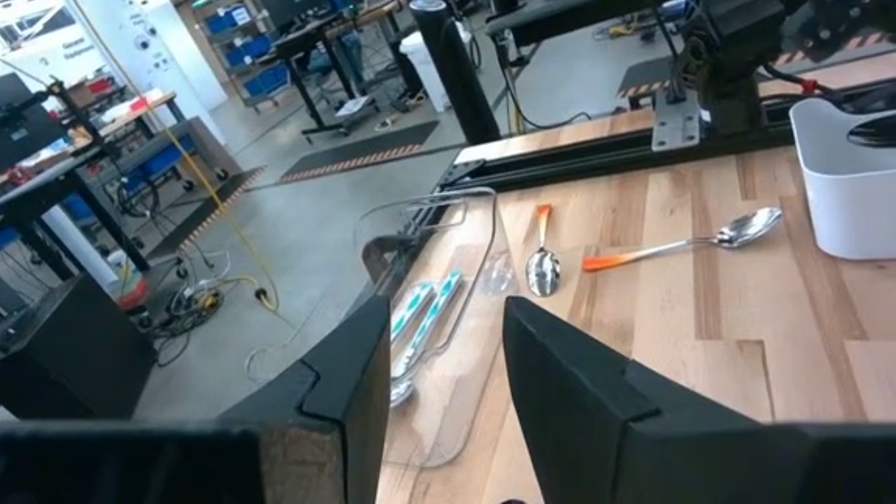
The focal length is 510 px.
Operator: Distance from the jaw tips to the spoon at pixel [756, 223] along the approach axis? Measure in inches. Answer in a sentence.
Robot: The fingertips would come level with the spoon at pixel [756, 223] after a forward move of 12.6 in.
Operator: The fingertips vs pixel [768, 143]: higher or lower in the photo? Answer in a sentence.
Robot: The fingertips are lower in the photo.
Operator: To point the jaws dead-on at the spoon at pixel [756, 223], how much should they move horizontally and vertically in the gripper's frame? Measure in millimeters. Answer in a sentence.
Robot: The alignment correction needed for the spoon at pixel [756, 223] in the gripper's frame is 301 mm right and 90 mm down.
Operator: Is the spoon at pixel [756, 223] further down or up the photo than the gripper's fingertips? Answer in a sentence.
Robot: In the photo, the spoon at pixel [756, 223] appears further up.
